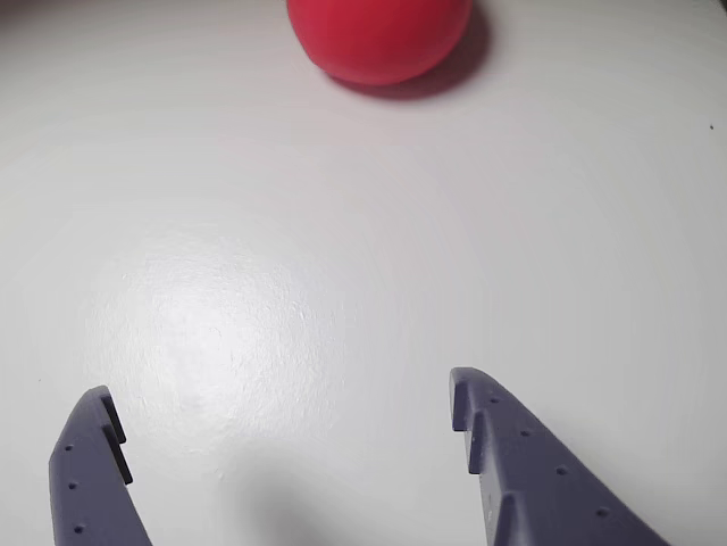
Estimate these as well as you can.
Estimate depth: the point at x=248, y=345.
It's 20 centimetres away.
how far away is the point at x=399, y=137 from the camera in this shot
23 centimetres, roughly.
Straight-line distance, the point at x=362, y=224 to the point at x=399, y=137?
My estimate is 4 centimetres.
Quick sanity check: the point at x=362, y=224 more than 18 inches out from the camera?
No
